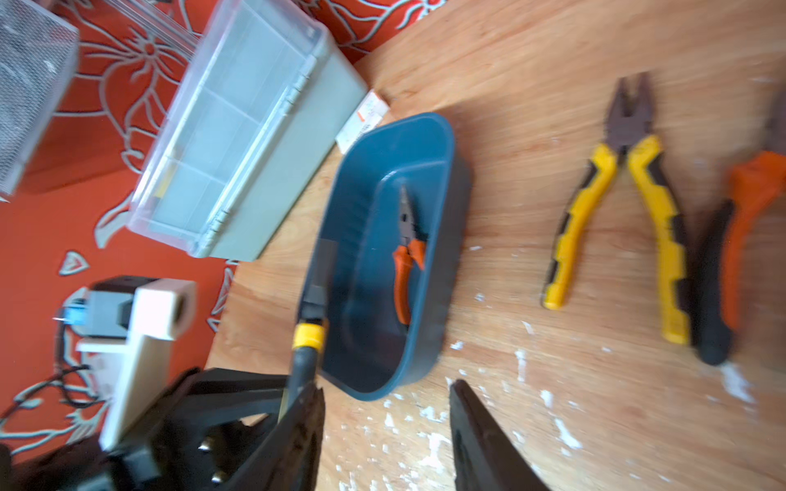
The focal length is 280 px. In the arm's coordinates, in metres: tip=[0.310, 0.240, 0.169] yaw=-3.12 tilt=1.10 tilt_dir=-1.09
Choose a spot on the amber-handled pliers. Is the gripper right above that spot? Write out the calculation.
Amber-handled pliers: pixel (631, 147)
Going straight down, the gripper lands at: (528, 393)
Offset right in the image ≈ 0.103 m
Offset up in the image ≈ 0.141 m
Image right, in the arm's axes = (cos(yaw), sin(yaw)) = (cos(-3.12), sin(-3.12)) = (-1.000, -0.022)
Image up, in the arm's axes = (-sin(yaw), cos(yaw)) = (0.022, -1.000)
Move = offset right × image right + offset up × image up = 0.103 × (-1.000, -0.022) + 0.141 × (0.022, -1.000) = (-0.100, -0.143) m
Goal = tip + move = (0.310, 0.240) + (-0.100, -0.143) = (0.210, 0.097) m
Distance to move = √((-0.100)² + (-0.143)²) = 0.174 m
Lined up (within 0.02 m)? 0.174 ≥ 0.02, so no
